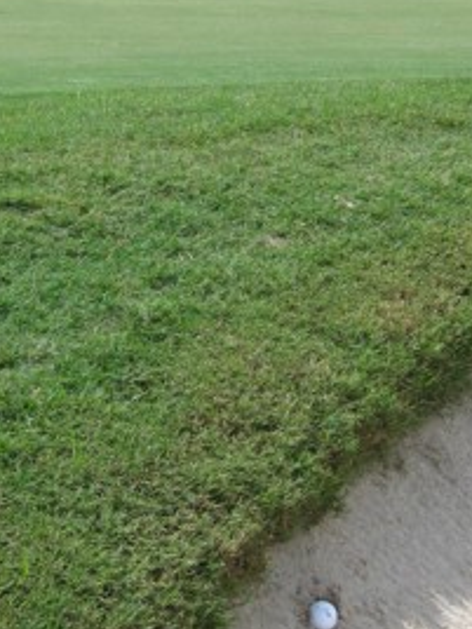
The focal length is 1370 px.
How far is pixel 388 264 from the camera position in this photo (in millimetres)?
6418

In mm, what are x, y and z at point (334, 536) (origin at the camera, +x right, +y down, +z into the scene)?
(385, 867, 5418)

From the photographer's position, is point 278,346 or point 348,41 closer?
point 278,346

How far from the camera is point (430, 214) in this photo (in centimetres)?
690

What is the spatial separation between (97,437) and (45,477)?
28cm

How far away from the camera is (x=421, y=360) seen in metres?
5.95

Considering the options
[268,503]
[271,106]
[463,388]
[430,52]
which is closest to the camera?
[268,503]

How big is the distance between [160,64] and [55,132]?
2.17 m

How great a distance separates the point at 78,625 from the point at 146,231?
233 centimetres

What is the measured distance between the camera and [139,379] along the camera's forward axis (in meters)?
5.37

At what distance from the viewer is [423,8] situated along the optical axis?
1317cm

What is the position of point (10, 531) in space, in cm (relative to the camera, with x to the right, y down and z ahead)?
(-75, 73, 462)

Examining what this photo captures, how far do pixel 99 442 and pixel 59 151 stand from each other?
2.24 meters

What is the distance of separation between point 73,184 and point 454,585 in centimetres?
255

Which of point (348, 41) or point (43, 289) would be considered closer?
point (43, 289)

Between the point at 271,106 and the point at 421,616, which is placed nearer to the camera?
the point at 421,616

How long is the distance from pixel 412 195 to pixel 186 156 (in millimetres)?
1171

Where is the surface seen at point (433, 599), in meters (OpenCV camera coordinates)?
(0.77, 1.12, 5.44)

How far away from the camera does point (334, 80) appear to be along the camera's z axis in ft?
28.8

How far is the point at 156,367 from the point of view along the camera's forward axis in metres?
5.43

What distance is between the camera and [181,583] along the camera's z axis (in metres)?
4.70

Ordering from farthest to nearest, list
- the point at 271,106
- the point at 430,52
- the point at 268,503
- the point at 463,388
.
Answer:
the point at 430,52
the point at 271,106
the point at 463,388
the point at 268,503

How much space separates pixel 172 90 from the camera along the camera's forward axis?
8.07 metres
